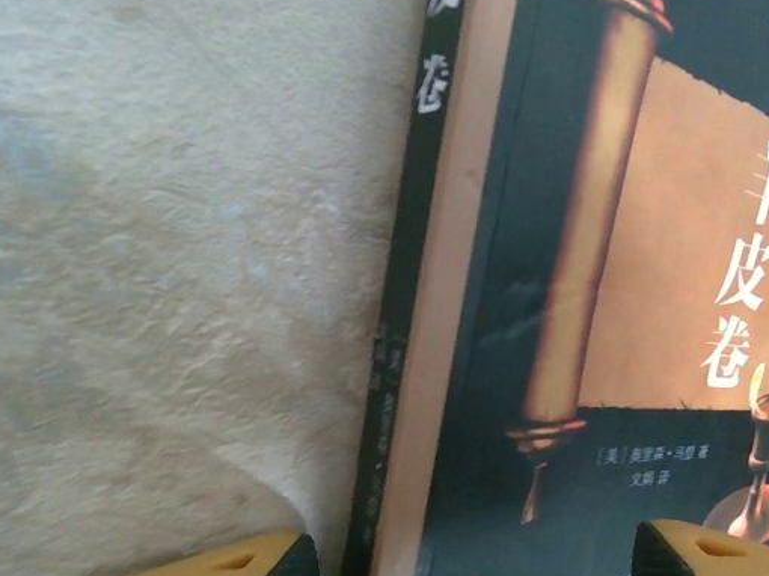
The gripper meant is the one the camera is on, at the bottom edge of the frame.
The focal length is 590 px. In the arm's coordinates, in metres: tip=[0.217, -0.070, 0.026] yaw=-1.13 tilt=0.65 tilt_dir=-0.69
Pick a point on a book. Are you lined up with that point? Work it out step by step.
Book: at (667, 279)
Spot straight below the gripper: (477, 558)
Error right in the picture ≈ 0.035 m
Error up in the picture ≈ 0.042 m
Picture right, in the arm's axes = (cos(yaw), sin(yaw)) = (cos(-1.13), sin(-1.13)) = (0.427, -0.904)
Picture up, in the arm's axes = (-sin(yaw), cos(yaw)) = (0.904, 0.427)
Move = error right * picture right + error up * picture up = 0.035 * (0.427, -0.904) + 0.042 * (0.904, 0.427) = (0.053, -0.014) m
Target = tip + move = (0.217, -0.070) + (0.053, -0.014) = (0.270, -0.084) m
Length of the move = sqrt(0.053^2 + (-0.014)^2) = 0.055 m
Lined up (within 0.02 m)? 0.055 >= 0.02, so no
